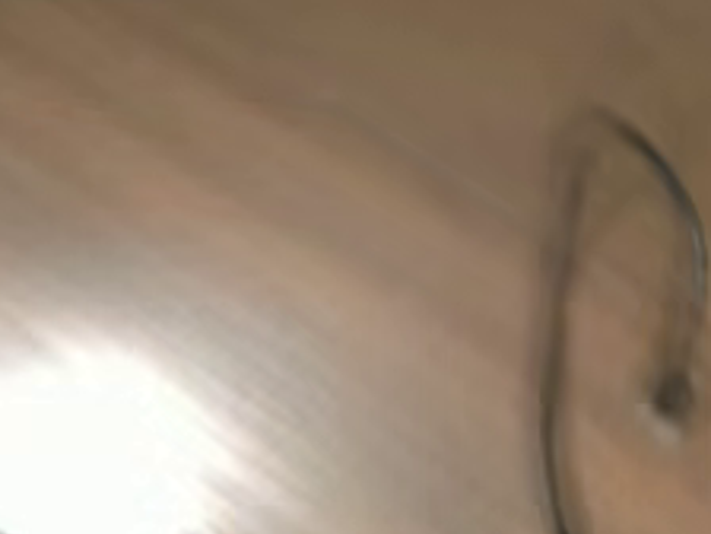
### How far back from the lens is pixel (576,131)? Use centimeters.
47

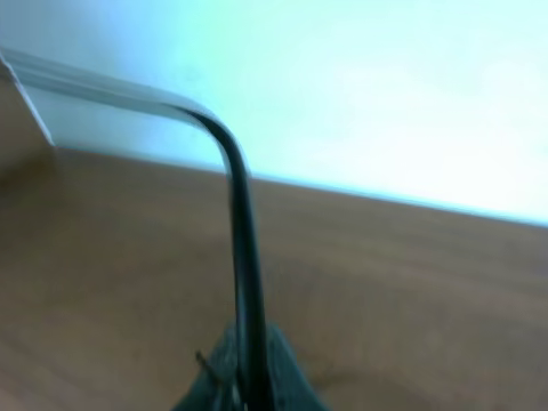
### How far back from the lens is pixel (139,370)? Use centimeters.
36

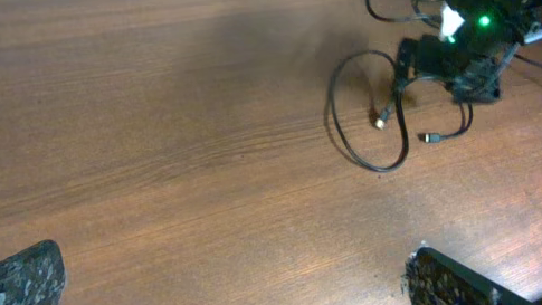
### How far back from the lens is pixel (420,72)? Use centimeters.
50

